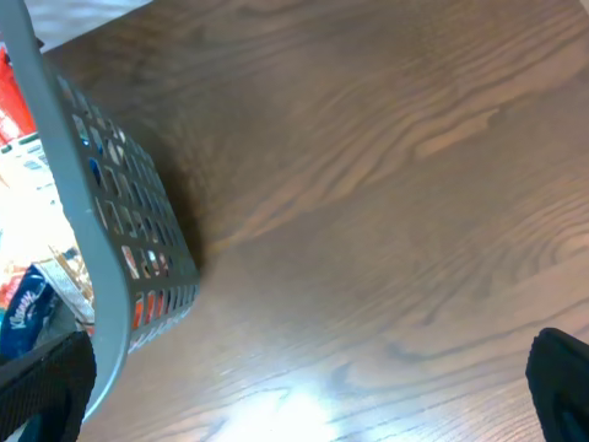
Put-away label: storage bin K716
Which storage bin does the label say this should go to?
Bin K716
how far away is point (480, 334) from the camera in this shot
Report lengths in centimeters. A rough figure will do.
45 cm
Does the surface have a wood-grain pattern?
Yes, the surface has a brown wood-grain pattern.
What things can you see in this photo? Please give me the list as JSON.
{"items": ["grey plastic basket with holes in its side", "assorted packaged items inside the basket", "brown wood-grain surface", "black gripper fingertips"]}
Work out how far the basket at (52, 157) is from point (165, 419). Report lengths in centimeters. A rough figure will do.
37 cm
What distance is there between point (329, 281) and point (100, 59) (centimeters)? A rough figure will do.
43 cm
Depth reading at the basket at (52, 157) (centimeters)? A rough figure will do.
23 cm
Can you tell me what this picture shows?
A grey perforated basket filled with assorted packaged items sits on the left of a brown wood-grain surface, with two black gripper fingertips at the lower edges.
